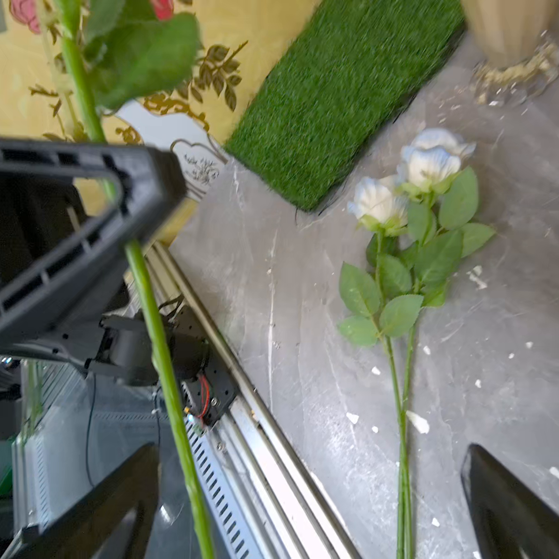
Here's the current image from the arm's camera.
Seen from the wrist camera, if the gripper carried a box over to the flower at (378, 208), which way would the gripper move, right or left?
right
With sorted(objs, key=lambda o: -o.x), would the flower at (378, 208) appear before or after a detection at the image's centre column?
before
